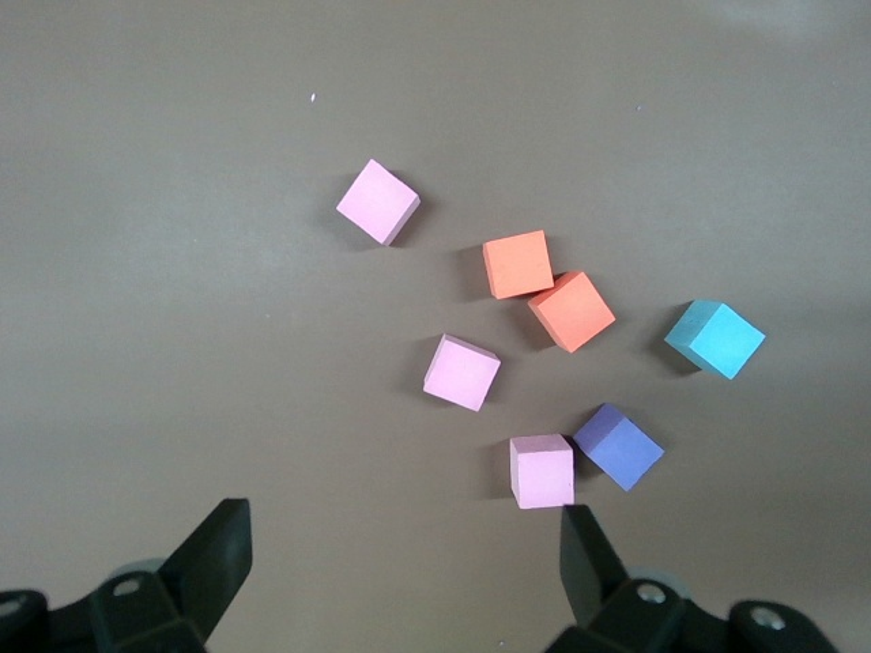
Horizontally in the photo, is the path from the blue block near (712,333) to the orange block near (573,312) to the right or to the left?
left
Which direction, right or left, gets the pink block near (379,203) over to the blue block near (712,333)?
right
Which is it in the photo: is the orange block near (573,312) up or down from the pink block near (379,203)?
down
